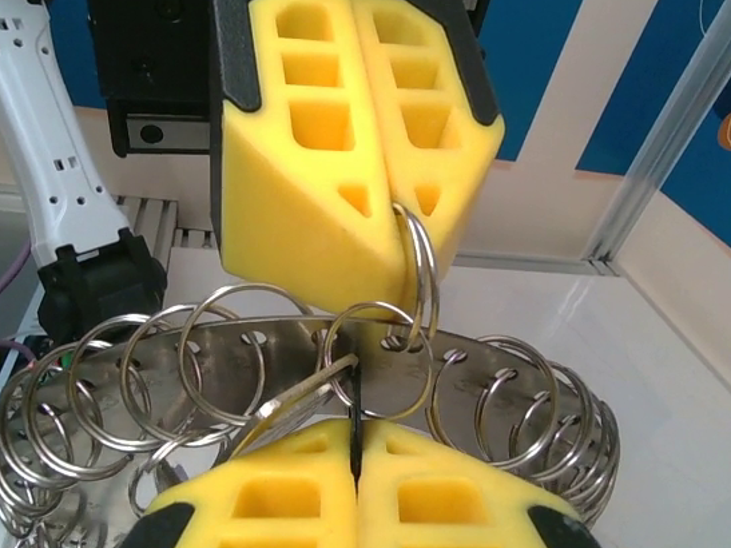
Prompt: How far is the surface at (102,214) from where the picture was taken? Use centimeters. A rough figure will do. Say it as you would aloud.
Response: Forty centimetres

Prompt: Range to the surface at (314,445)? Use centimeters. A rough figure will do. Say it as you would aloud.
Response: Eight centimetres

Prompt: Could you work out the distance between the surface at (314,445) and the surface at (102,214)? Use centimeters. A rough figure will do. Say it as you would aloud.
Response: Thirty-eight centimetres

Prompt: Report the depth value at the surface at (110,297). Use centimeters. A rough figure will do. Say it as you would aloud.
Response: Thirty-nine centimetres

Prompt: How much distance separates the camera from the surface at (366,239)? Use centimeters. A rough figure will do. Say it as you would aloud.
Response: Eight centimetres

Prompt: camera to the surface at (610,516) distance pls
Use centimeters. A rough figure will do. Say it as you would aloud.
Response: Fifty centimetres

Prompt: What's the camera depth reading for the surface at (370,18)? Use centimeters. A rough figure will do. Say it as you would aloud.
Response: Ten centimetres

